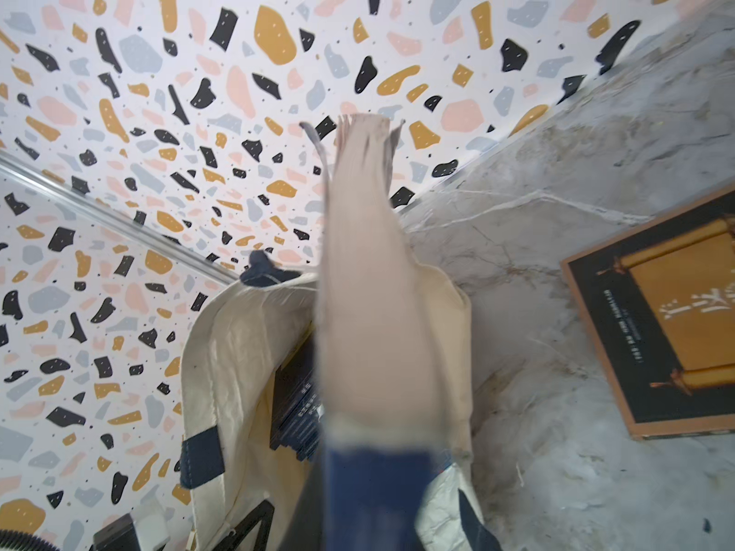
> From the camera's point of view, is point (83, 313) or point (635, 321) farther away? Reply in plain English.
Out of point (635, 321) and point (83, 313), the one further from the camera is point (83, 313).
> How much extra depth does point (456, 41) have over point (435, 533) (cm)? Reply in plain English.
Depth-wise, point (456, 41) exceeds point (435, 533) by 12.6 centimetres.
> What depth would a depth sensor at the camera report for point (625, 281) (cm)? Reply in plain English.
From the viewpoint of this photo, point (625, 281) is 27.0 centimetres away.
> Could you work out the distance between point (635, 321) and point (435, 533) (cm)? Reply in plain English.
A string stretched from point (635, 321) to point (435, 533) would measure 23.9 centimetres.
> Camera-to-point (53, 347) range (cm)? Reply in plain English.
Point (53, 347) appears at a camera distance of 58.2 centimetres.
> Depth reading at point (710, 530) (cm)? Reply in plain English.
From the viewpoint of this photo, point (710, 530) is 19.7 centimetres away.
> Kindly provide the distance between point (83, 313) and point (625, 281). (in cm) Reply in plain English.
The real-world distance between point (83, 313) and point (625, 281) is approximately 90.5 centimetres.
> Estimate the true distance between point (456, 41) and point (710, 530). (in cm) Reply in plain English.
The Euclidean distance from point (456, 41) to point (710, 530) measures 48.7 centimetres.
